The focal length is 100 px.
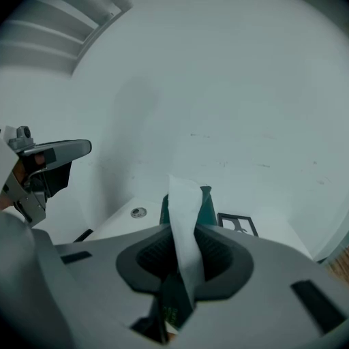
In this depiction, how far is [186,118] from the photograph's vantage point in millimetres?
325

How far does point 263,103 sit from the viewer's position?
0.223m

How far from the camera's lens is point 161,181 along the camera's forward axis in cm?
42.5

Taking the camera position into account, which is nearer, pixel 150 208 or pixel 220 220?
pixel 220 220

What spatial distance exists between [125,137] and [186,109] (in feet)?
0.914

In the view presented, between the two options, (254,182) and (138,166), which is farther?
(138,166)

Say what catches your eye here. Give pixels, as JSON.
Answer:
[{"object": "tissue", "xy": [187, 225]}, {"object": "box", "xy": [206, 203]}]

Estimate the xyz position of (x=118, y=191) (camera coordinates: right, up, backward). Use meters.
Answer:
(-0.293, -0.087, -0.513)

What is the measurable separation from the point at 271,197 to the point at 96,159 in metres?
0.870

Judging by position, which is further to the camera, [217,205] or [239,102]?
[217,205]

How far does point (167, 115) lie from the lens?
0.341 m

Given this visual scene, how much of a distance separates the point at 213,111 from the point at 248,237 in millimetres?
351

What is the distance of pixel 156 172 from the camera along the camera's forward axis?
0.420 metres

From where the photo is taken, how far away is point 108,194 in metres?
0.549

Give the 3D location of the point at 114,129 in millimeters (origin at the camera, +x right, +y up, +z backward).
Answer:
(-283, 204, -428)

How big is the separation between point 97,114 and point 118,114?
0.162 meters

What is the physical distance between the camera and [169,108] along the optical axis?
1.083 feet

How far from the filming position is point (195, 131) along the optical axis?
0.329 m
